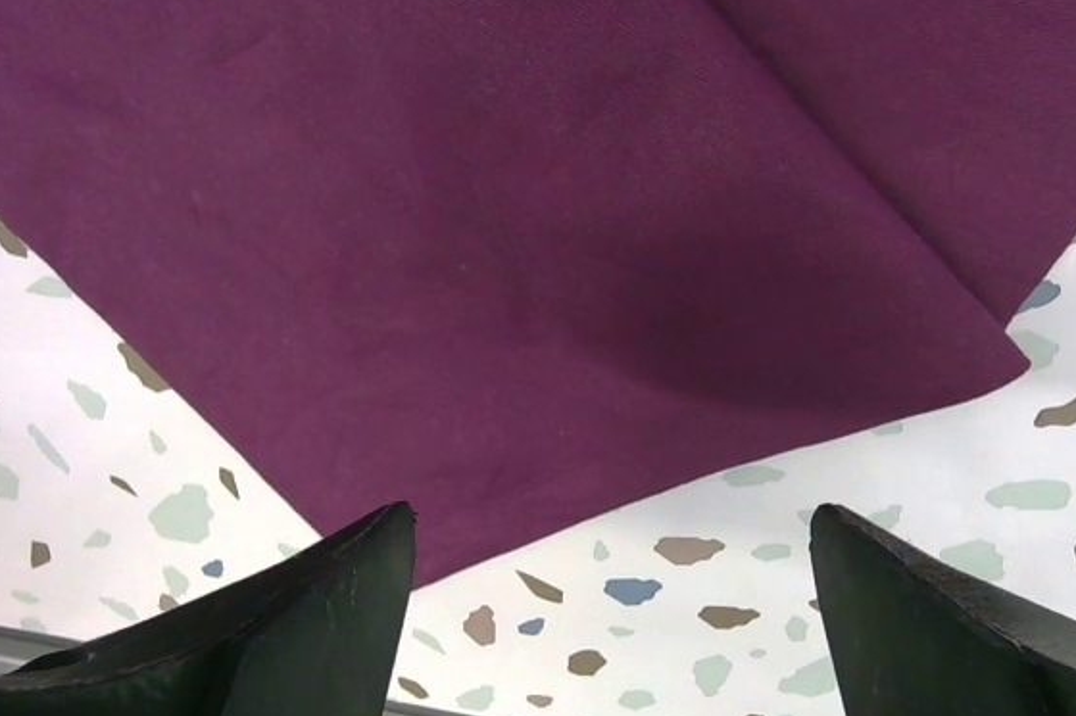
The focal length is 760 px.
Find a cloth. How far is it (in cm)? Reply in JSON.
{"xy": [512, 246], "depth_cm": 18.5}
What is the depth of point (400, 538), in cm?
14.0
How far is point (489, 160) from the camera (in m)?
0.175
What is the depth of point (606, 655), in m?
0.266
